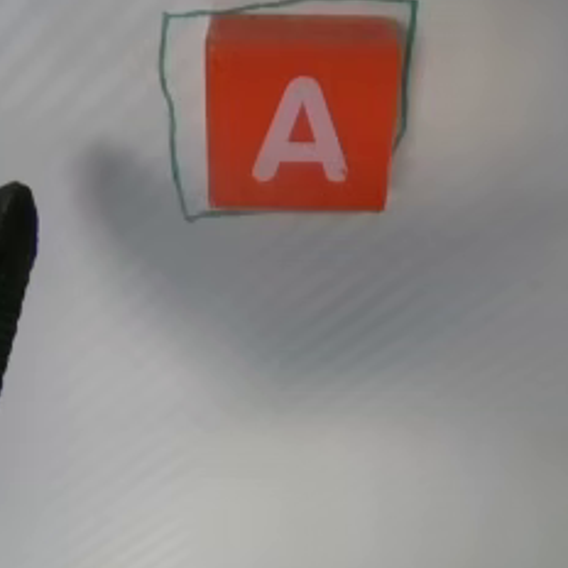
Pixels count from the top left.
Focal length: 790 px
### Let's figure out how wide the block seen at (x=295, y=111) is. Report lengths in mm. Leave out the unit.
30

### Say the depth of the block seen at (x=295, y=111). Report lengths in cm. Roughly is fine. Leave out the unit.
12

